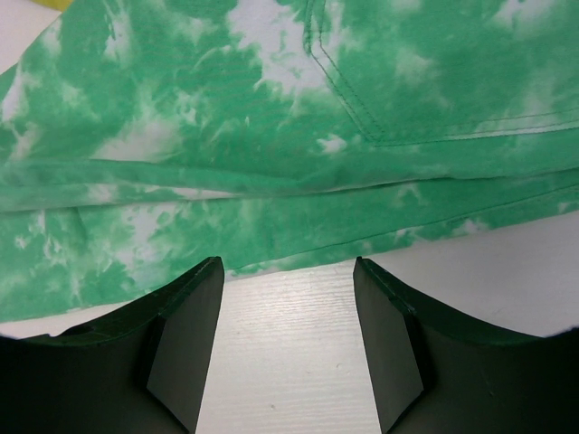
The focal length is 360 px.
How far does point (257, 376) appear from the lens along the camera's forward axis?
0.27 m

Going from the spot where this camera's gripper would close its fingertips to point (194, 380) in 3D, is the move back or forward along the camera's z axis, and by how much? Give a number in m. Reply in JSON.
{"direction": "back", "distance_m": 0.040}

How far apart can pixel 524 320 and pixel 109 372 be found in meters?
0.23

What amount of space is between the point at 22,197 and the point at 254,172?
8.43 inches

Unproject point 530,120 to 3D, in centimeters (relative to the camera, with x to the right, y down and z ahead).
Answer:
(13.3, -5.2, 19.2)

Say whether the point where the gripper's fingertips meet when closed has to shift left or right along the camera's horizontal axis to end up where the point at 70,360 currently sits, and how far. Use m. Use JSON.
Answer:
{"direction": "left", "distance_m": 0.030}

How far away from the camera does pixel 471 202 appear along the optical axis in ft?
0.68

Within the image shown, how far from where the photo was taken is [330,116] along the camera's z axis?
0.23 m

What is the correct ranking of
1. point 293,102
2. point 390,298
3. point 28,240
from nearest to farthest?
point 390,298, point 293,102, point 28,240

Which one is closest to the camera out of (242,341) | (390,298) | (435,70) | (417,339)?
(417,339)

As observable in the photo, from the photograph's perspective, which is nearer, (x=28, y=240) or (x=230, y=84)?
(x=230, y=84)

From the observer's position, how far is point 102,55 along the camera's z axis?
25.1cm

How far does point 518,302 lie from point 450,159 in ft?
0.32

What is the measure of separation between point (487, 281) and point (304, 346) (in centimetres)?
12.9

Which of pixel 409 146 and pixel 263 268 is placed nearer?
pixel 409 146

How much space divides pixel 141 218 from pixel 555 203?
0.28 m

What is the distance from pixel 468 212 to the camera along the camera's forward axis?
21.0 centimetres

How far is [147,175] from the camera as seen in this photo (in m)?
0.26

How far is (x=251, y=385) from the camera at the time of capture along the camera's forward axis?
0.27 meters

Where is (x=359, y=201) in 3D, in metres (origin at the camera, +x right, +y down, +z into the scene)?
(0.046, -0.009, 0.225)

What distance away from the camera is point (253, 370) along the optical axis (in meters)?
0.27

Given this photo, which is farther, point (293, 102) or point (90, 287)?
point (90, 287)

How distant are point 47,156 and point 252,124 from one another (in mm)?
183

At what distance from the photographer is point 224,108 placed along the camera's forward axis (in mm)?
244

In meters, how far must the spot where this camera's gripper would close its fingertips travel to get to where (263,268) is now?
0.11

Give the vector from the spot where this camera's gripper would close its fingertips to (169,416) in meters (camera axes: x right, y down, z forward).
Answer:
(-0.029, 0.028, -0.063)

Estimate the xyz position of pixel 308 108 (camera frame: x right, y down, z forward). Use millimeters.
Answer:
(15, -69, 230)
